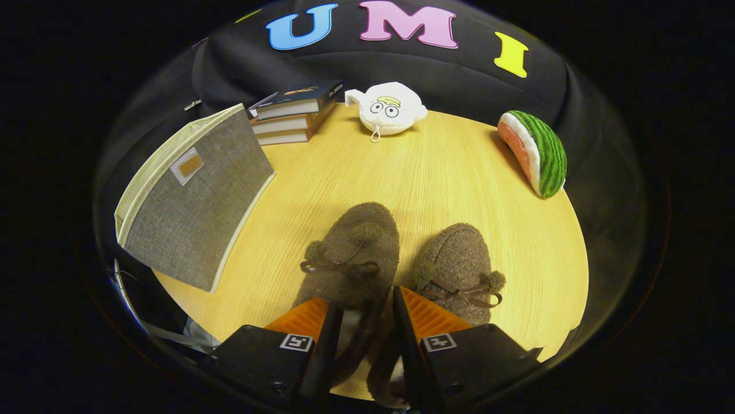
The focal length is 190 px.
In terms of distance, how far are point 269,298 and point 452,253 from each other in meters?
0.22

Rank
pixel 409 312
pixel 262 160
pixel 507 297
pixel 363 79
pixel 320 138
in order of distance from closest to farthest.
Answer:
pixel 409 312, pixel 507 297, pixel 262 160, pixel 320 138, pixel 363 79

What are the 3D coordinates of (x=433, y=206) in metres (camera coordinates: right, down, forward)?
(0.092, -0.013, 0.274)

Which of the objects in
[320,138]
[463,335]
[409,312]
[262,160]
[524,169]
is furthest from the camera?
[320,138]

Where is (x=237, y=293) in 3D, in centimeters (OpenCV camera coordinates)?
(-18.5, 12.4, 18.6)

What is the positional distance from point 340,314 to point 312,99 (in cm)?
41.1

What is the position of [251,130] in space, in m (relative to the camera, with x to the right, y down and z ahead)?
(-0.190, -0.150, 0.222)

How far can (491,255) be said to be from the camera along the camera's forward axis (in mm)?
218

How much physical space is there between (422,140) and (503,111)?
0.55 meters

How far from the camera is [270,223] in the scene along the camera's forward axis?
0.26m

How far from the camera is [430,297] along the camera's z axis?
0.431ft

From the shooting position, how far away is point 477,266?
146mm

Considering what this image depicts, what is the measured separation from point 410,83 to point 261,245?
751 millimetres

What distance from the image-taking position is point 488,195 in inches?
11.31

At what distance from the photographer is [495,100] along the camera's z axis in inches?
19.73

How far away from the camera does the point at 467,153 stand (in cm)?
36.8

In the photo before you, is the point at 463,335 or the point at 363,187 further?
the point at 363,187

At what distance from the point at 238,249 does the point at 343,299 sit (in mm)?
213

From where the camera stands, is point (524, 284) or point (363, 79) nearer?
point (524, 284)

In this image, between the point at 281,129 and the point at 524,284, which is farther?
the point at 281,129

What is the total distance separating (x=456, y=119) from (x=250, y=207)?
630 mm

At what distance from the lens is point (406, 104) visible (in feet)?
1.15

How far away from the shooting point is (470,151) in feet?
1.23
